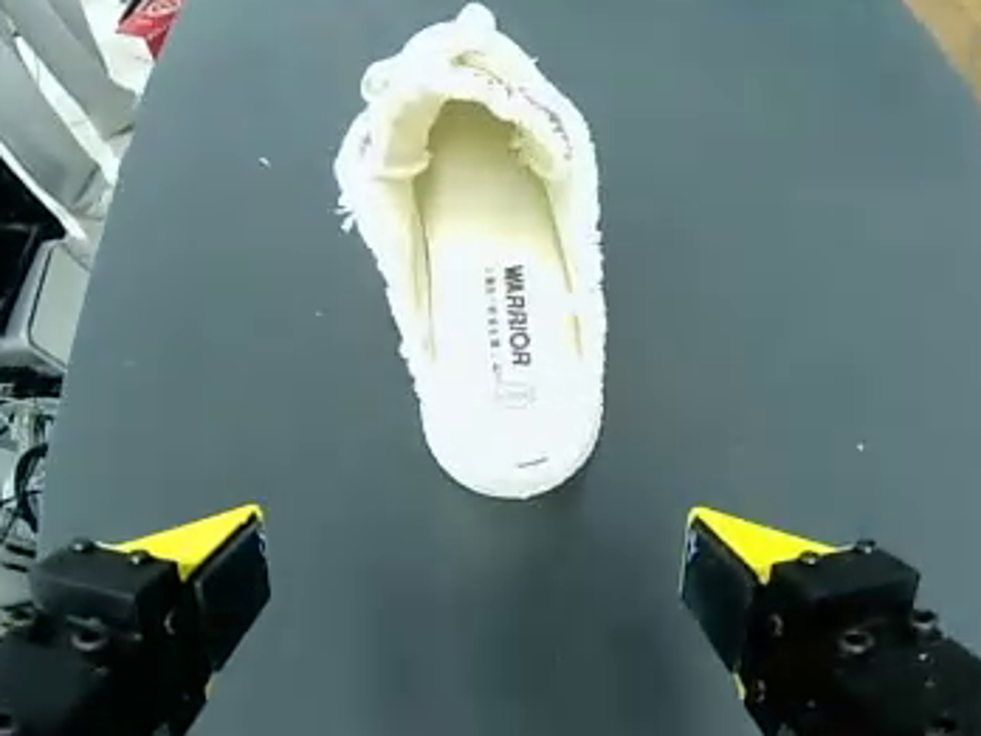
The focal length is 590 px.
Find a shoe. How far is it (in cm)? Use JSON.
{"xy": [486, 263], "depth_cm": 28.0}
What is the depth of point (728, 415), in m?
0.255
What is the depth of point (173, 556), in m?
0.074
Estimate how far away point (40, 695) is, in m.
0.040
